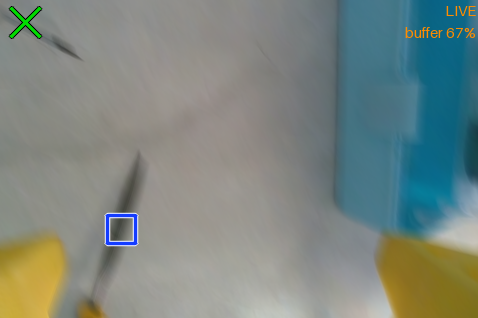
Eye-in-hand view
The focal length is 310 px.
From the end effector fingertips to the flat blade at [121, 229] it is 6.2 in.
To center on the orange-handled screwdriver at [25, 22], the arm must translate left.
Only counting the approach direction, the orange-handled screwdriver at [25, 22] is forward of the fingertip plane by 5.0 in.
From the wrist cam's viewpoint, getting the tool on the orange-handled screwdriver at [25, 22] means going up.
